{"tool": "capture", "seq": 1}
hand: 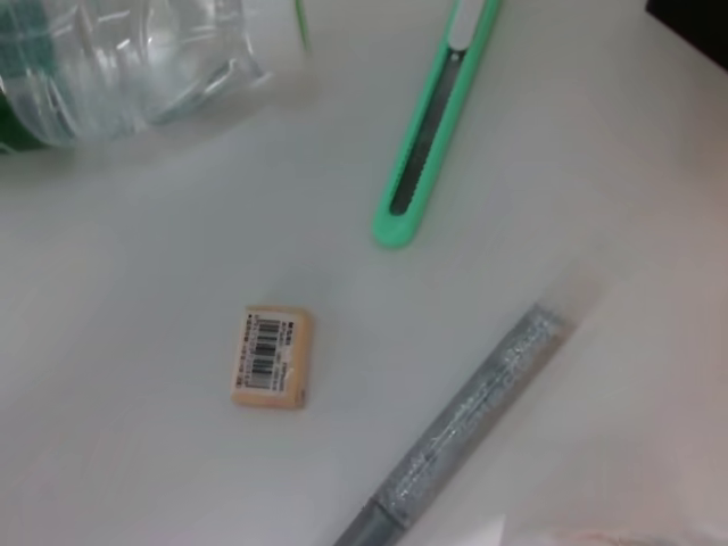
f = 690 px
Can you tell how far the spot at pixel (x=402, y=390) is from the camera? 0.222m
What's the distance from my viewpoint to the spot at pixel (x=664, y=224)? 0.228m
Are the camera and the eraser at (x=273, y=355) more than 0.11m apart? Yes
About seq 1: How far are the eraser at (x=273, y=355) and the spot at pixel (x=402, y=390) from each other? 0.043m
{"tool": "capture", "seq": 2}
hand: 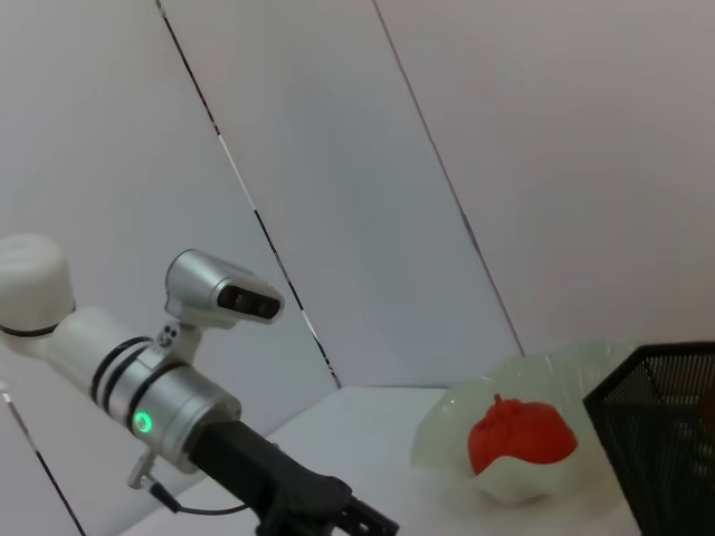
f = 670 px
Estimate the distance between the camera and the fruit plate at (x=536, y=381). 0.652m
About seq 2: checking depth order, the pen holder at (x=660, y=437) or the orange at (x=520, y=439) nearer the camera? The pen holder
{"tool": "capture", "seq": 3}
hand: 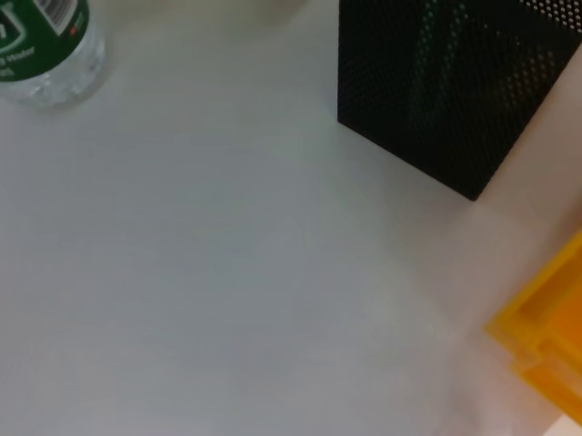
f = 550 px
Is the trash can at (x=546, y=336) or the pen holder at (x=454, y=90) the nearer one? The trash can
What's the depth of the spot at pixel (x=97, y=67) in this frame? 0.257m
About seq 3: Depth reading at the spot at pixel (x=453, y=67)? 0.170m
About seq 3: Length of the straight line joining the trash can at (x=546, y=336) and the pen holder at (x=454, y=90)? 0.081m
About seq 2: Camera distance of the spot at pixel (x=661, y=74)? 0.485m
